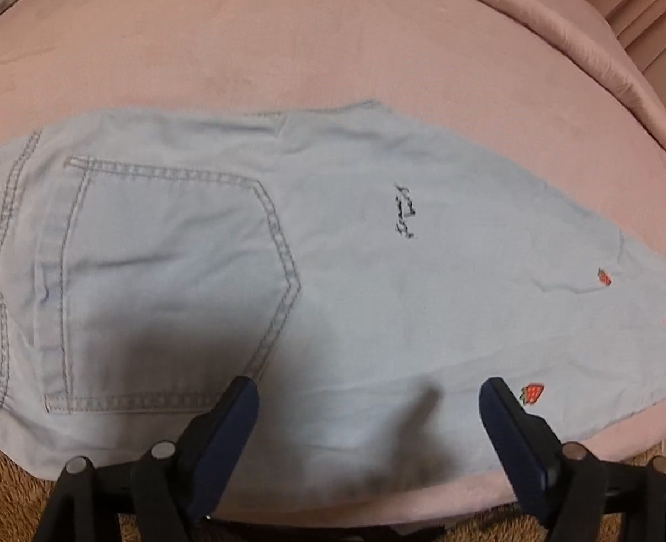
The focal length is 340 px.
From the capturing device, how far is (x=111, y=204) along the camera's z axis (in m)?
0.124

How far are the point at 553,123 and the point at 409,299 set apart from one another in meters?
0.319

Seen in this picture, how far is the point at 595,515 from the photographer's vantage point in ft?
0.123

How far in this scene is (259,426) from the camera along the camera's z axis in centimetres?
12.1

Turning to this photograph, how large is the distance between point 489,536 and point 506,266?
0.219 meters

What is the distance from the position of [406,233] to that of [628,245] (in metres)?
0.283

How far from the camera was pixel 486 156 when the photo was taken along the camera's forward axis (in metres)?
0.226

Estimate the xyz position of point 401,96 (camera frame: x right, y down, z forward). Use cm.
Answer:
(4.9, -13.4, 23.2)

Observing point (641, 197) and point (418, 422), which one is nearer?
point (418, 422)

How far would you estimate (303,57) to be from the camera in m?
0.225

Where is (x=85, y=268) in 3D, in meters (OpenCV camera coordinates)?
(-0.104, -0.003, 0.114)

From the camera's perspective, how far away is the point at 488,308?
173 mm

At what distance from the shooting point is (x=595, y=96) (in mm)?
436

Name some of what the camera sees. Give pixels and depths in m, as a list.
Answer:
- pink bed (315, 42): 0.238 m

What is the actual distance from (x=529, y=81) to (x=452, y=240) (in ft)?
1.090

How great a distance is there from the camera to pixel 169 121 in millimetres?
151

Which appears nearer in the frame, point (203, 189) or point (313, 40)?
point (203, 189)

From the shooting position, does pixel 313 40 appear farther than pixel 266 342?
Yes
